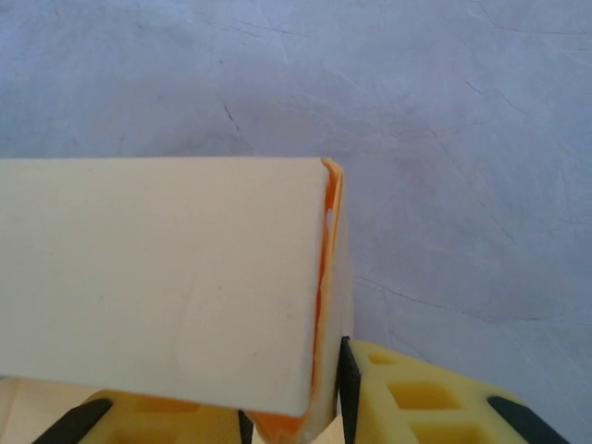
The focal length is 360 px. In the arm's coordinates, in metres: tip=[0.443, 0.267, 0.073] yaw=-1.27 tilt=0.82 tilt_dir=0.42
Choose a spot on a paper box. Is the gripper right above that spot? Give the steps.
Paper box: at (167, 278)
Where the gripper would land: (297, 360)
Error right in the image ≈ -0.018 m
Error up in the image ≈ 0.014 m
Image right, in the arm's axes = (cos(yaw), sin(yaw)) = (cos(-1.27), sin(-1.27)) = (0.296, -0.955)
Image up, in the arm's axes = (-sin(yaw), cos(yaw)) = (0.955, 0.296)
Move = error right * image right + error up * image up = -0.018 * (0.296, -0.955) + 0.014 * (0.955, 0.296) = (0.008, 0.021) m
Target = tip + move = (0.443, 0.267) + (0.008, 0.021) = (0.451, 0.288) m
Distance to move = sqrt(0.008^2 + 0.021^2) = 0.022 m
Lined up (within 0.02 m)? 0.022 >= 0.02, so no
